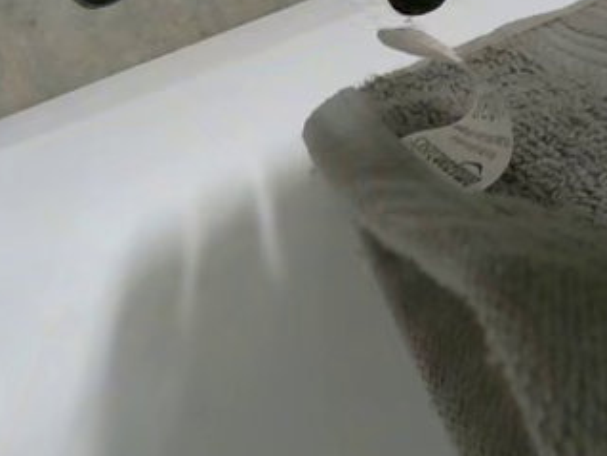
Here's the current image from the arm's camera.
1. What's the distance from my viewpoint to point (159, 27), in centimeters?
58.8
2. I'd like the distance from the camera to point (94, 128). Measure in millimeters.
473
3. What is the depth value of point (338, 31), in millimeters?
474
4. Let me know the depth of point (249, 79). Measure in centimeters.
45.0
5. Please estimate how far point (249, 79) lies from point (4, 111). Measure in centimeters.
24.4
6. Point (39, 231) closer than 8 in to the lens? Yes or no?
No
